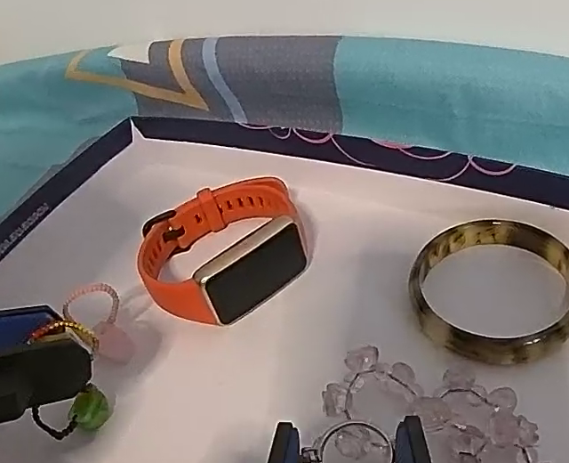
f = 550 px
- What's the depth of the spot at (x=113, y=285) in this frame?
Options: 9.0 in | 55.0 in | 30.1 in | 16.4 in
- 9.0 in
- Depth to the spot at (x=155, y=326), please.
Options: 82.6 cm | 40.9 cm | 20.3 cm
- 20.3 cm
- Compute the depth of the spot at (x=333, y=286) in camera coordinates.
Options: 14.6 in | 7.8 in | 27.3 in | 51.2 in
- 7.8 in
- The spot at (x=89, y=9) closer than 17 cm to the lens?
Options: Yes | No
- No
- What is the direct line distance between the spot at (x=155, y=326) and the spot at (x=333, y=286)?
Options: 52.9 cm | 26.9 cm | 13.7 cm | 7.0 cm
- 7.0 cm
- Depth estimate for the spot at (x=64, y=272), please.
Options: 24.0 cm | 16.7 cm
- 24.0 cm
